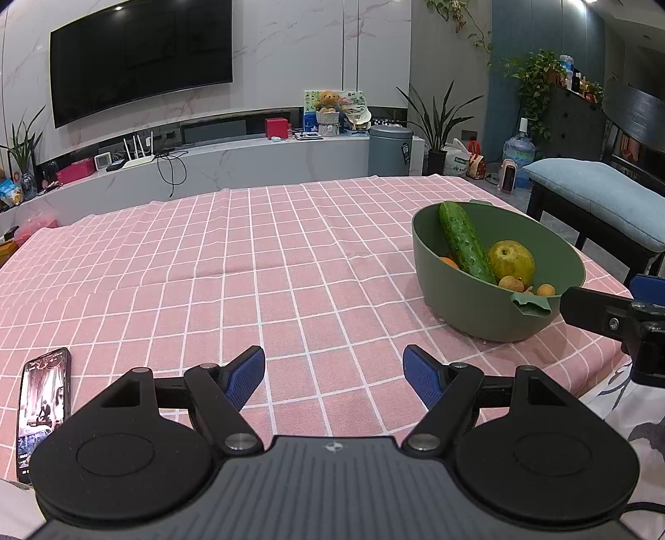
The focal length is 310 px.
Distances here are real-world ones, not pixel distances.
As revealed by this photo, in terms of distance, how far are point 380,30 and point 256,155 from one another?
48.47 inches

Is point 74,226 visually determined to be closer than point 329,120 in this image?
Yes

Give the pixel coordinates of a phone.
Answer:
(44, 401)

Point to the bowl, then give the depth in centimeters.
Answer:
[470, 305], 24.8 centimeters

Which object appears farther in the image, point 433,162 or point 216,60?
point 433,162

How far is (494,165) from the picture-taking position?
2.43m

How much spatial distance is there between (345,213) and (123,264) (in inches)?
14.95

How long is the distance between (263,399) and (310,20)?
209.7 cm

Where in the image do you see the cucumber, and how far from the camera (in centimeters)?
[466,242], 31.9 centimeters

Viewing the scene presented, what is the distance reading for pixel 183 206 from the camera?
588 millimetres

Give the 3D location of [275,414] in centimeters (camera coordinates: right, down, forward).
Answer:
(-4.5, 11.2, 22.2)

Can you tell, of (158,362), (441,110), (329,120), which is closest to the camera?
(158,362)

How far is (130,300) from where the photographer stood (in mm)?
328

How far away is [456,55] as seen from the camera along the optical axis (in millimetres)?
1843

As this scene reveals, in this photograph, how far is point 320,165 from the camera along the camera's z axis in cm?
180.5

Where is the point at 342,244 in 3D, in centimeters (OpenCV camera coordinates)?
(1.4, -3.5, 43.9)

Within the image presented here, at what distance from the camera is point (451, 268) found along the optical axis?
0.24 m

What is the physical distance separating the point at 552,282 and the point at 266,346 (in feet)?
1.07

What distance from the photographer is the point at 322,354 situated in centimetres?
27.6

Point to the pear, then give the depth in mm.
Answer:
[512,261], 300 mm

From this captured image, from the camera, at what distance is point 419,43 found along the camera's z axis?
1.74m
